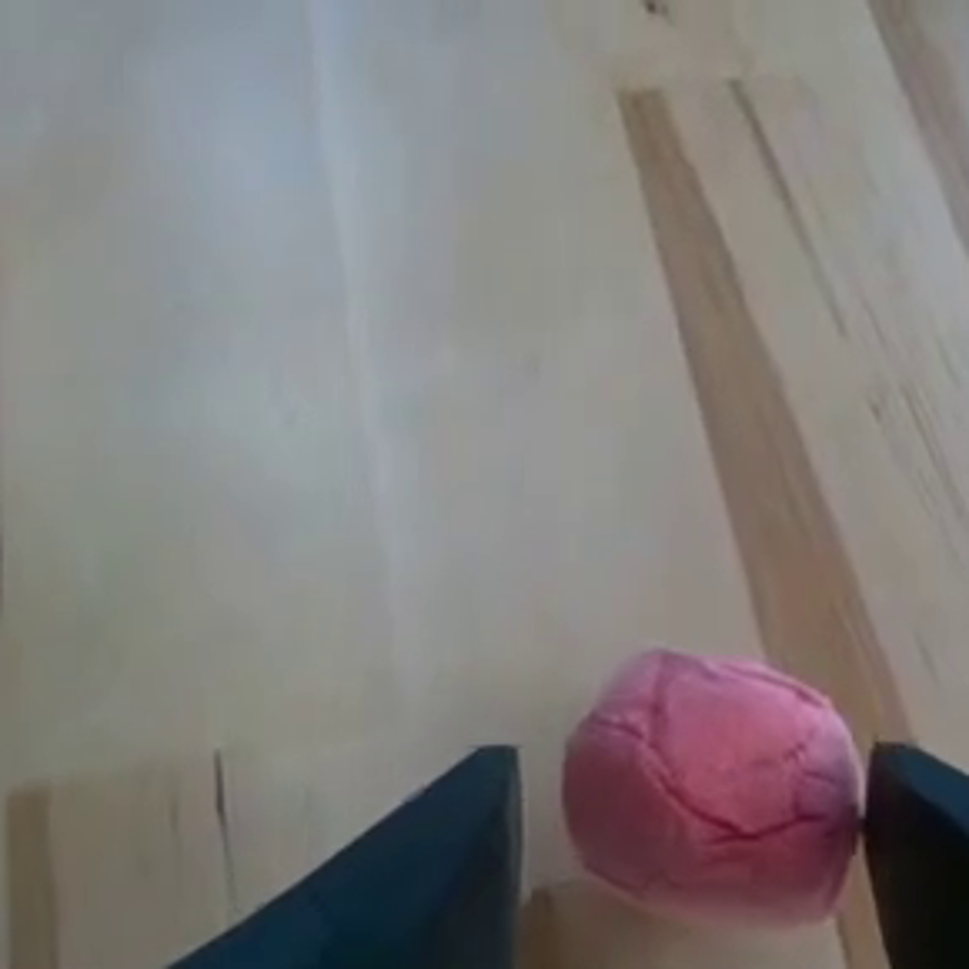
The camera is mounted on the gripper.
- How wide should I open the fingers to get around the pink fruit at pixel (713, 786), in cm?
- roughly 3.0 centimetres
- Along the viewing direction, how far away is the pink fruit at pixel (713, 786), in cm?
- 10.3 centimetres from the camera.
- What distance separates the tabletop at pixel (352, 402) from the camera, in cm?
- Depth: 14.5 centimetres.
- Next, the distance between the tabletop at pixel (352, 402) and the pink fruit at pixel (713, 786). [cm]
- Estimated: 7.5 centimetres.
